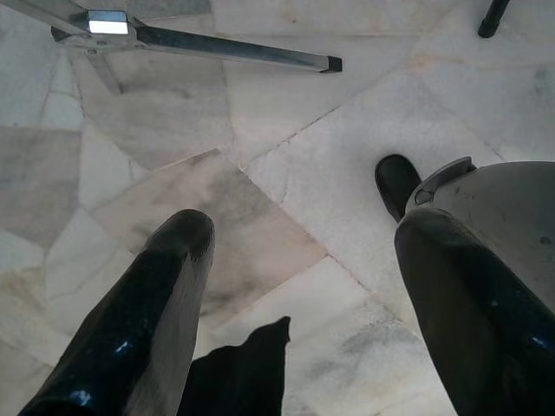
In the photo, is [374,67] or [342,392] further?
[342,392]

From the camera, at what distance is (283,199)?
0.644 m

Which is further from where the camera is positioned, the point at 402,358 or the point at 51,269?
the point at 51,269

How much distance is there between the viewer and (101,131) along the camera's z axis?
0.684m

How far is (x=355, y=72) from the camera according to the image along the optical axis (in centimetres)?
58.4

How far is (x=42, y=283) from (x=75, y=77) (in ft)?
1.551

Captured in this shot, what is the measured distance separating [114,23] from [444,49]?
0.486 m

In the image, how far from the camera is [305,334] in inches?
27.13

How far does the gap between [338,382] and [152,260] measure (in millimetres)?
728

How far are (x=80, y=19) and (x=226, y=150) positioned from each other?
0.350 m

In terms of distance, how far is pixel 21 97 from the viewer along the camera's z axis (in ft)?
2.328

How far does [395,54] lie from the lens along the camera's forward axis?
56.9 cm

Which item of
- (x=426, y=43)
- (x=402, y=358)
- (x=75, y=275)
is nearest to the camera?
(x=426, y=43)

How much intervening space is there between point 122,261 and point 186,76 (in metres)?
0.402

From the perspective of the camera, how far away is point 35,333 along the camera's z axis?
842 mm

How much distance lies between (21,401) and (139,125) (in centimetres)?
81.5

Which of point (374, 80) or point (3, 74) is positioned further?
point (3, 74)

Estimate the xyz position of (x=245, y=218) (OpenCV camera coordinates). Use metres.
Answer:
(-0.064, 0.017, 0.664)

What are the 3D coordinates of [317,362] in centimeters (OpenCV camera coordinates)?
(7.6, 30.6, 69.7)

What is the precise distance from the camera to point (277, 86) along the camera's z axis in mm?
607

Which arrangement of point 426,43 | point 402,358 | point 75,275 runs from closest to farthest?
point 426,43
point 402,358
point 75,275

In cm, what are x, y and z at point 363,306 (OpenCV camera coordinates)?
(15.8, 18.1, 65.4)

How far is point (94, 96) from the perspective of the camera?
0.672 meters
